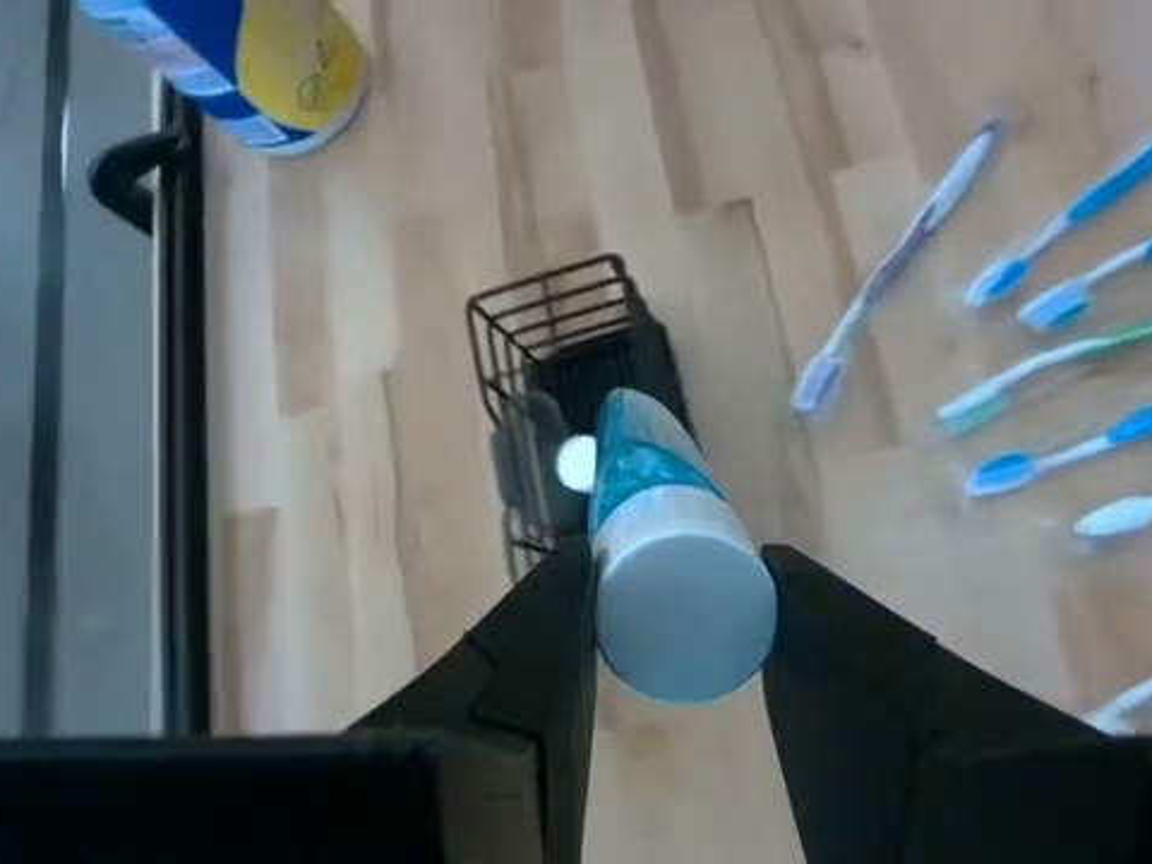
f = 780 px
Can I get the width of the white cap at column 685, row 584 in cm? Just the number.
2.1
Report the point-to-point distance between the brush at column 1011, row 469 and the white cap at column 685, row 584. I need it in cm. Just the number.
28.7
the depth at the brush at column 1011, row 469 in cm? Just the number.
32.7
